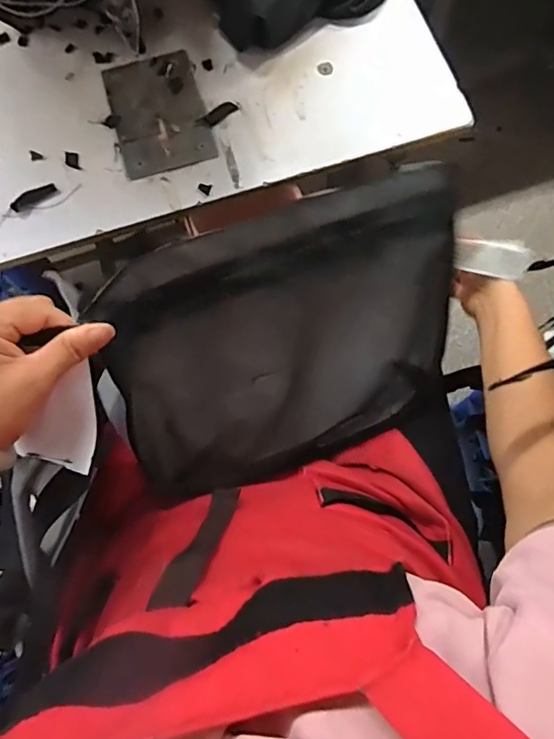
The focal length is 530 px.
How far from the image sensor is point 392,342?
1.753ft

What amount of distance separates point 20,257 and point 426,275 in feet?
1.299

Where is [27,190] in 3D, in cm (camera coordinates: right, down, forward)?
(-25.0, -17.9, 52.7)

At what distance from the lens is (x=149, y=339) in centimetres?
44.3

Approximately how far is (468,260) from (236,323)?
252 mm

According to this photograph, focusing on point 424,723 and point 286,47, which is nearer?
point 424,723

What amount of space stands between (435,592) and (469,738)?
10.0 cm

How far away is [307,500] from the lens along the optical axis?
18.46 inches

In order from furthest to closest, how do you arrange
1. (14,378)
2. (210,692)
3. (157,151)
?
(157,151) > (14,378) > (210,692)

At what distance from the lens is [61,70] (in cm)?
56.4

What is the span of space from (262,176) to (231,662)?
1.404 ft

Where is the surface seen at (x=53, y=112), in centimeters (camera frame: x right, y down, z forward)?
(-23.2, -26.7, 54.7)

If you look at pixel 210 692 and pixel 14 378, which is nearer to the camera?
pixel 210 692

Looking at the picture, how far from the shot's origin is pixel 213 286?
0.460 meters

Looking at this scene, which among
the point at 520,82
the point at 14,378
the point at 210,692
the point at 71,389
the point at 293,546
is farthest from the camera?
the point at 520,82

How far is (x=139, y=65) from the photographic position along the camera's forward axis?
1.838ft

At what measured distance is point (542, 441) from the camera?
437mm

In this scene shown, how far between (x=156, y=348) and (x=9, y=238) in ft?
0.660

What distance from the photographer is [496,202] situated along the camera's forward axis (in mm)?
1272

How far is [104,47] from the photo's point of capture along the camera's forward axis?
0.571 meters

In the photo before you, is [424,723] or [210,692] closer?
[424,723]

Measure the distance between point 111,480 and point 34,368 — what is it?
0.234 metres

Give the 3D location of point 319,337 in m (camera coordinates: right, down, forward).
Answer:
(0.042, -0.031, 0.515)
